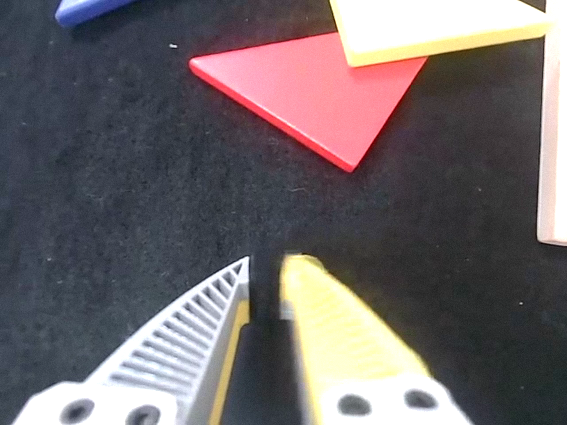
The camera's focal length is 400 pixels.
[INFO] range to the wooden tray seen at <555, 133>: 138 millimeters.
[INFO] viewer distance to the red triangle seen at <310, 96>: 139 millimeters.
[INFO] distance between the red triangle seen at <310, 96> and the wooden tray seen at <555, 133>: 84 millimeters.
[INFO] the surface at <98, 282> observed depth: 137 millimeters.
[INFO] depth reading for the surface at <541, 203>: 136 millimeters.
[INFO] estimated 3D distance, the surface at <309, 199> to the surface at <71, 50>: 103 millimeters.
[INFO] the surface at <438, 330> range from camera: 135 millimeters.
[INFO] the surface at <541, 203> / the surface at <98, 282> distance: 152 millimeters.
